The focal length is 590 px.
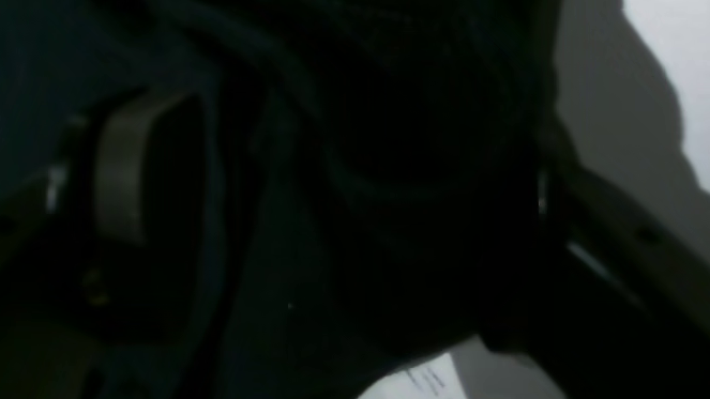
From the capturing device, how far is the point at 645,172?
86 mm

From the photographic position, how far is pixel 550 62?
0.283 ft

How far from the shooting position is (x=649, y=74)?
0.09m

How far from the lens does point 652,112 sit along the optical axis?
8.6cm

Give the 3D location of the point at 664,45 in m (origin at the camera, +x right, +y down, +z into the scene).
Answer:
(0.042, -0.021, 0.083)

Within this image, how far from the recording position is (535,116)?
0.09 meters

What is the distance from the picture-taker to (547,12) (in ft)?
0.28

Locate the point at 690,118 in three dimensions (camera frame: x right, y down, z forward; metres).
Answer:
(0.046, -0.011, 0.082)

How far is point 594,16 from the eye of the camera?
8.7cm

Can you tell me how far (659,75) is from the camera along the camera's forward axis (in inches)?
3.32

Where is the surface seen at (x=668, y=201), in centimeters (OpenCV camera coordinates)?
(4.4, 0.0, 8.5)

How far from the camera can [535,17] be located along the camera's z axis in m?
0.09
